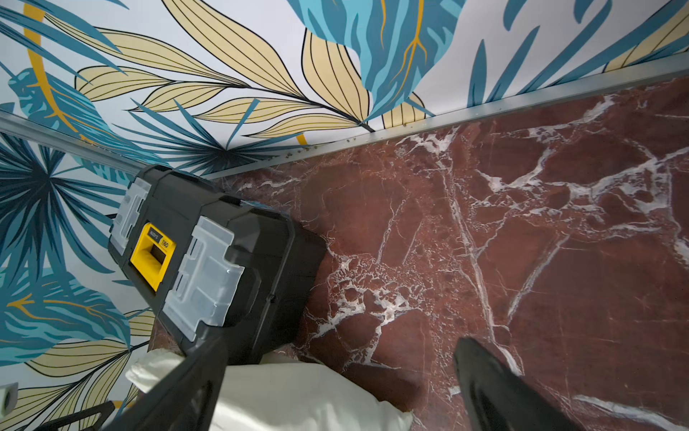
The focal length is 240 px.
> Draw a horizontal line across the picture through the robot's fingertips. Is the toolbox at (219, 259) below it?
no
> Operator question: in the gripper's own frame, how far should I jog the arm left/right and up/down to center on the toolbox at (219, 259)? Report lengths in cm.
15.0 cm left and 9.5 cm down
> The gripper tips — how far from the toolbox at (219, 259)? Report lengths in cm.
25.2 cm
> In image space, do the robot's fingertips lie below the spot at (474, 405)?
no
